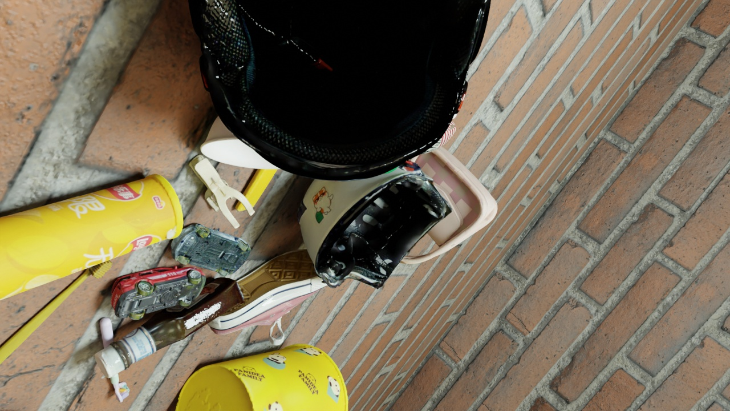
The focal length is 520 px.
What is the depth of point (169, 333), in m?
0.68
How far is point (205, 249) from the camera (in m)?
0.68
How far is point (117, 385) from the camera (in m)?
0.70
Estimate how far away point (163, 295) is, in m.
0.64
